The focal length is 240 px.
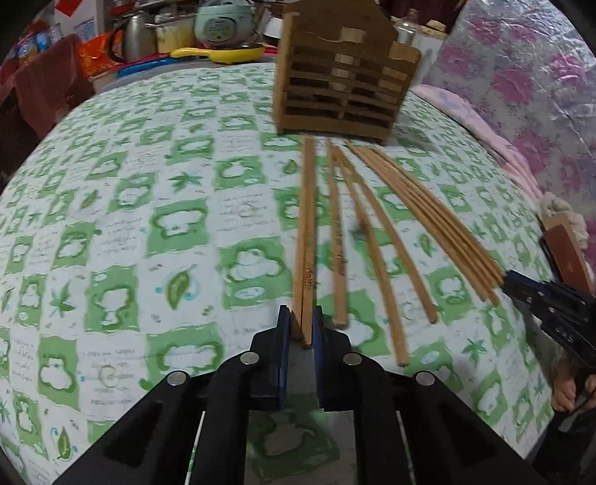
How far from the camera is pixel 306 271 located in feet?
0.47

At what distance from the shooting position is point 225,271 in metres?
0.14

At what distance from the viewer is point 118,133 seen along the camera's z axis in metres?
0.21

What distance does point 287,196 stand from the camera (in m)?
0.18

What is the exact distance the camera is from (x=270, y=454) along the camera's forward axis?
0.258 ft

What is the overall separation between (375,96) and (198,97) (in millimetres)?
253

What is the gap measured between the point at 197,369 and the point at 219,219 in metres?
0.10

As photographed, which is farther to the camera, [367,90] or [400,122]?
[400,122]

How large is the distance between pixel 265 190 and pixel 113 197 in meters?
0.13

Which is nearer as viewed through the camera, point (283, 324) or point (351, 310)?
point (283, 324)

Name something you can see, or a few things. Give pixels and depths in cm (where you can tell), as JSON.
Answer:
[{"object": "holder", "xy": [338, 91], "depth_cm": 21.0}, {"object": "rice cooker", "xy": [222, 26]}]

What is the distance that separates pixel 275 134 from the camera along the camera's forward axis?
239mm

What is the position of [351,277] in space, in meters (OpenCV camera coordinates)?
(0.035, 0.022, 0.149)

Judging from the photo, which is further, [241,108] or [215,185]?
[241,108]

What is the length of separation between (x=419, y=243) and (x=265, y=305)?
0.13m

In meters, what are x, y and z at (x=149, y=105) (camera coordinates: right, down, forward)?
(-0.228, -0.215, 0.268)

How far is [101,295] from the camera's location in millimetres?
108

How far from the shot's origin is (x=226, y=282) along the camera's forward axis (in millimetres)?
132
